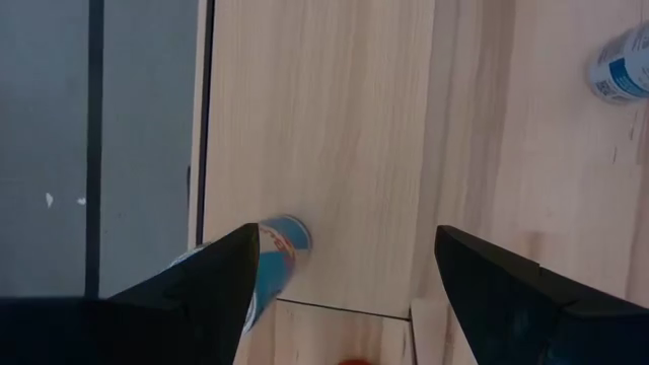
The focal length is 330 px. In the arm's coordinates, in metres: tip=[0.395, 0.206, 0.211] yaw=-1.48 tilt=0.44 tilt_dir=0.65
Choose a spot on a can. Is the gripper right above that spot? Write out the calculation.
Can: at (619, 67)
Going straight down, the gripper lands at: (390, 213)
Offset right in the picture ≈ 0.170 m
Offset up in the picture ≈ 0.111 m
Picture right, in the arm's axes = (cos(yaw), sin(yaw)) = (cos(-1.48), sin(-1.48)) = (0.091, -0.996)
Picture up, in the arm's axes = (-sin(yaw), cos(yaw)) = (0.996, 0.091)
Move = offset right × picture right + offset up × picture up = 0.170 × (0.091, -0.996) + 0.111 × (0.996, 0.091) = (0.126, -0.159) m
New position = tip + move = (0.395, 0.206) + (0.126, -0.159) = (0.521, 0.047) m
Length of the move = √(0.126² + (-0.159)²) = 0.203 m
Lined up (within 0.02 m)? 0.203 ≥ 0.02, so no
